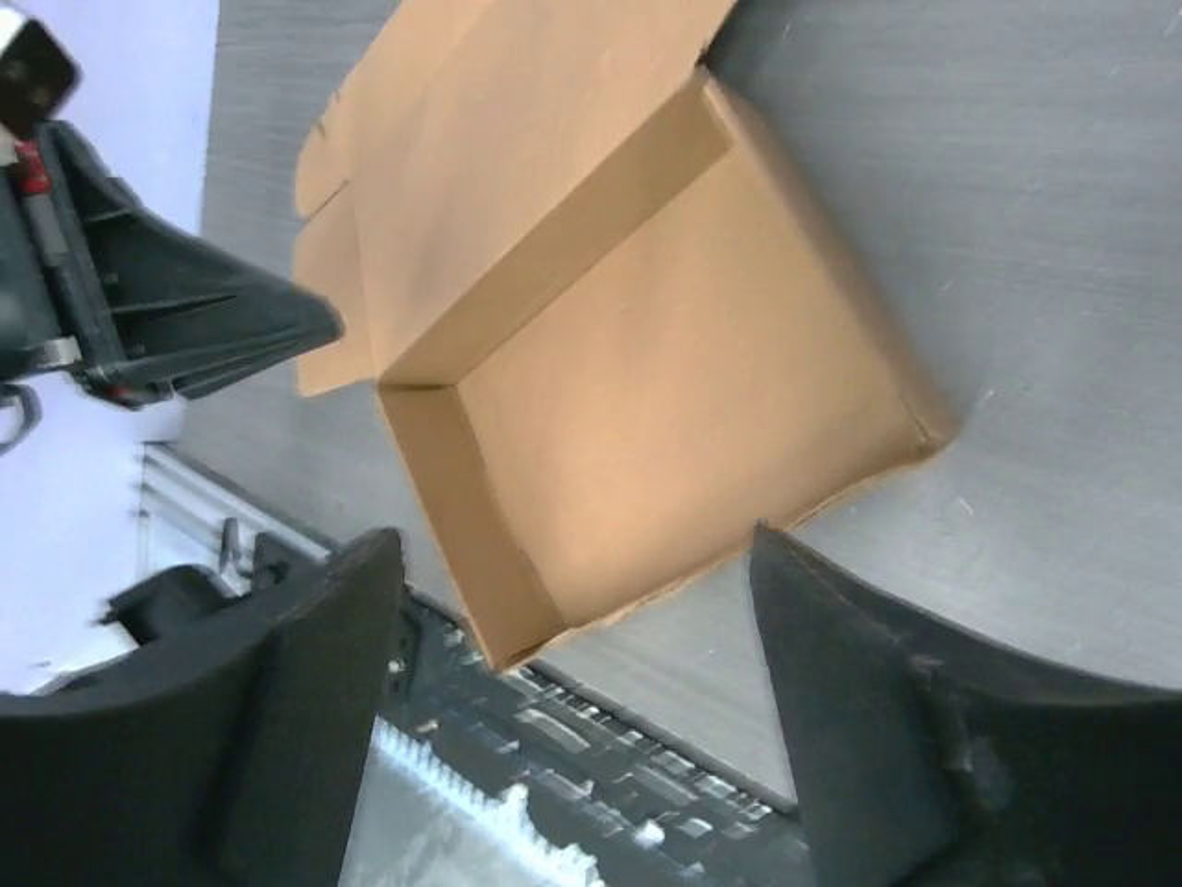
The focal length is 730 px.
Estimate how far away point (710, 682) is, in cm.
39.3
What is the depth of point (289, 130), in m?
0.55
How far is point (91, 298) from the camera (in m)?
0.26
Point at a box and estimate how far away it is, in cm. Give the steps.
Position in the image: (625, 342)
Opposite edges: (377, 382), (788, 163)
Apparent size = √((788 - 377)² + (382 - 163)²) = 466 px
True size ≈ 25.8 cm
Distance = focal length × true size / apparent size = 730 × 25.8 / 466 = 40.4 cm
